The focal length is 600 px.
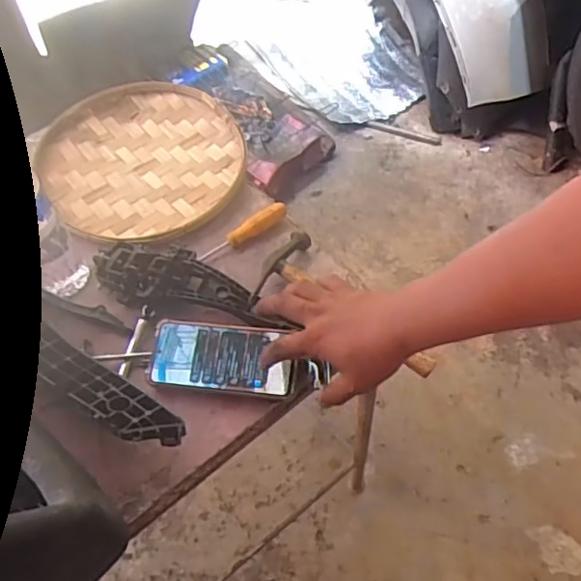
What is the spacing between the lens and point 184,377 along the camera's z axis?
25.78 inches

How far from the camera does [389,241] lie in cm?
163.1

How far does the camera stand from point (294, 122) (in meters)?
1.653

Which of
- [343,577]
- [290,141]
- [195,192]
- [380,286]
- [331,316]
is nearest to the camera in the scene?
[331,316]

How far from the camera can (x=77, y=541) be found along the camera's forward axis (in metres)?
0.488

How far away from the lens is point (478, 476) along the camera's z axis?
1304 millimetres

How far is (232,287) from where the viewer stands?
27.61 inches

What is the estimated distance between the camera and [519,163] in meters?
1.713

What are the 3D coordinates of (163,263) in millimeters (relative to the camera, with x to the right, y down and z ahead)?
(-149, -31, 703)

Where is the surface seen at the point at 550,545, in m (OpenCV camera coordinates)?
(0.530, 0.520, 1.222)

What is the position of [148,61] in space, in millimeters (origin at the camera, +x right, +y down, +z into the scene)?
(-391, -630, 1649)

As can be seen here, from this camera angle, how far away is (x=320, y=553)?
1.217 metres

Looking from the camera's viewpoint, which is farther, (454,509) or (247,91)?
(247,91)

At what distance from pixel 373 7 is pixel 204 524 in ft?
5.354

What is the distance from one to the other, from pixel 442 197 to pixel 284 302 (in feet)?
3.788

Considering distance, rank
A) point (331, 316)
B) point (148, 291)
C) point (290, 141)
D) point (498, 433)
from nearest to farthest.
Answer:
point (331, 316) < point (148, 291) < point (498, 433) < point (290, 141)

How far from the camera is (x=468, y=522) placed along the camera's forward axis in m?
1.254

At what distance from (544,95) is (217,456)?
1.481m

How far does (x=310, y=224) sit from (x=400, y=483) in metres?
0.712

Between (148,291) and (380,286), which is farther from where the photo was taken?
(380,286)

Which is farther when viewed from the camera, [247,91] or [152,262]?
[247,91]

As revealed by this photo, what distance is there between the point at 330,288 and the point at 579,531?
953 millimetres

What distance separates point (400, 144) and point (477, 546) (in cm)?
109.3
